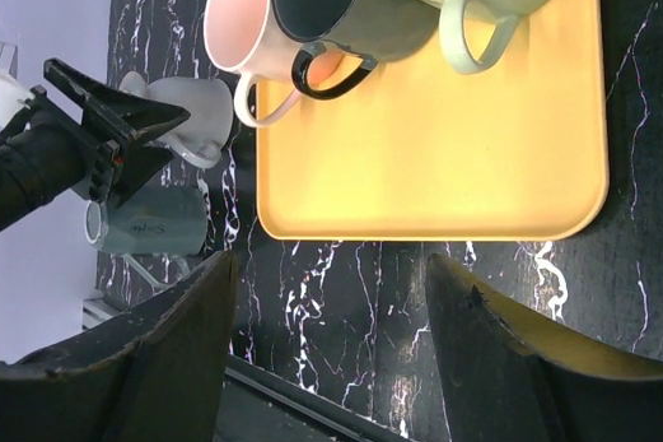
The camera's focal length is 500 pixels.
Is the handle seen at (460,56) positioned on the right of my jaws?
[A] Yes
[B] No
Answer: [A] Yes
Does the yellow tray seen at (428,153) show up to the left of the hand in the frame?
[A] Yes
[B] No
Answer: [B] No
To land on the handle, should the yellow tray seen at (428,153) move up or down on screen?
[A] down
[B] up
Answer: [B] up
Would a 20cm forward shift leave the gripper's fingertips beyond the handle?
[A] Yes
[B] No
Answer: [A] Yes
